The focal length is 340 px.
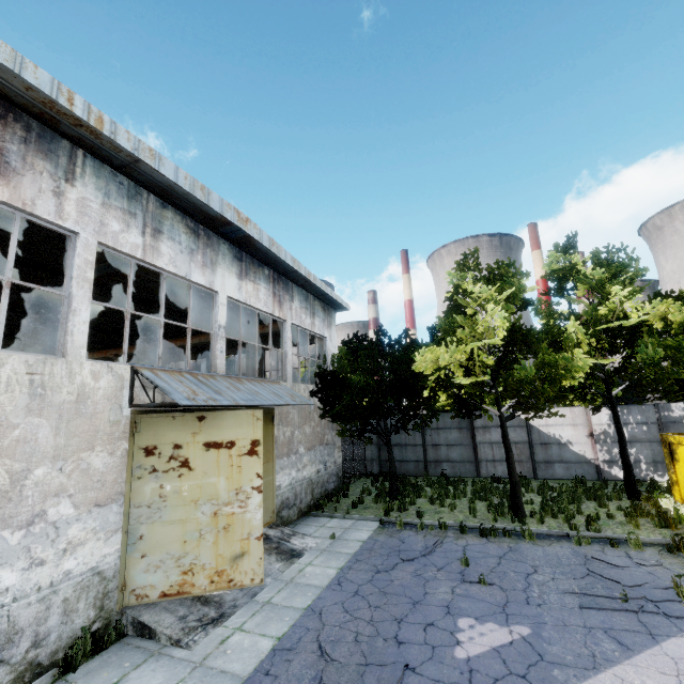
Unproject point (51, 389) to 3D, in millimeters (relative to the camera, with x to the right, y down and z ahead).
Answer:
(-5362, 879, 6320)

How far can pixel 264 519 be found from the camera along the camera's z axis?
38.0ft

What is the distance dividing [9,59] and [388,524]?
1510 cm

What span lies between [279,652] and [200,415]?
4.82 metres

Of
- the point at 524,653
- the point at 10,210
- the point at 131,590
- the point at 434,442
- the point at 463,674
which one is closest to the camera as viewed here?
the point at 463,674

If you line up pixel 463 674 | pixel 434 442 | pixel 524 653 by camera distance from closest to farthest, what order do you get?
pixel 463 674 < pixel 524 653 < pixel 434 442

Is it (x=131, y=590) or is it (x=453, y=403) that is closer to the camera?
(x=131, y=590)

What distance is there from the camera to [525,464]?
18828 millimetres

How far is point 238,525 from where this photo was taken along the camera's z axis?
7762mm

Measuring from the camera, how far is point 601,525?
11391 mm

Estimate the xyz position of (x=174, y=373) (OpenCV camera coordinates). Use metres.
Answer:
(-4.18, 0.79, 8.55)

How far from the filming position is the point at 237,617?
7.19 meters

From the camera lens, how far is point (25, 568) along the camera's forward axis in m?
5.67

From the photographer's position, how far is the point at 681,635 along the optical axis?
601 centimetres

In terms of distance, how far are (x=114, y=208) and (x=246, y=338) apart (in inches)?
396

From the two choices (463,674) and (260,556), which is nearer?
(463,674)

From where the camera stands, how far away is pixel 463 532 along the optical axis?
36.8 feet

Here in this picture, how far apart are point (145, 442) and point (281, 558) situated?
5.19 m

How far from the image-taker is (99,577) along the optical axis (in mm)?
6699

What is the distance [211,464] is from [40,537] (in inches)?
118

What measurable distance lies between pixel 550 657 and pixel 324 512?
9505 millimetres

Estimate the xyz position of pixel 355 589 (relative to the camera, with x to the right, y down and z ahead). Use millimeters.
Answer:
(316, 5844, 8078)

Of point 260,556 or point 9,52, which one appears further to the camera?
point 260,556
